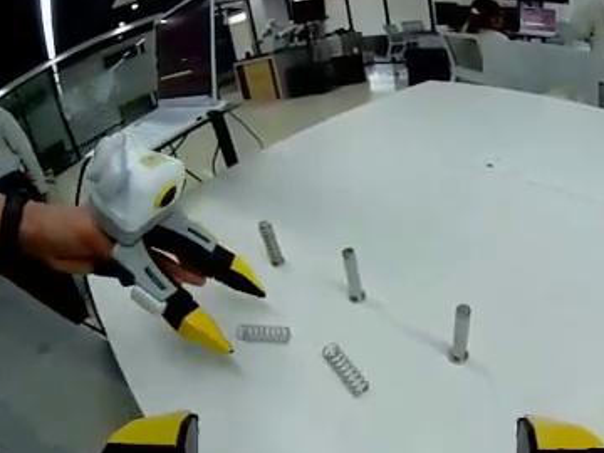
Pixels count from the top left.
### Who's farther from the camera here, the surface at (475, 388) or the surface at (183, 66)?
The surface at (183, 66).

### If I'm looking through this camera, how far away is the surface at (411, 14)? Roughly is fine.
Approximately 500 centimeters.

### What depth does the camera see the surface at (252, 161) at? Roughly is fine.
Approximately 77 centimeters.

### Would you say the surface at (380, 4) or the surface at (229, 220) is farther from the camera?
The surface at (380, 4).

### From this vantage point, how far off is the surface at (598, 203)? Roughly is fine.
Approximately 37 centimeters.

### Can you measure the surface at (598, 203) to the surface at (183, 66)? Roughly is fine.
Approximately 80 centimeters.

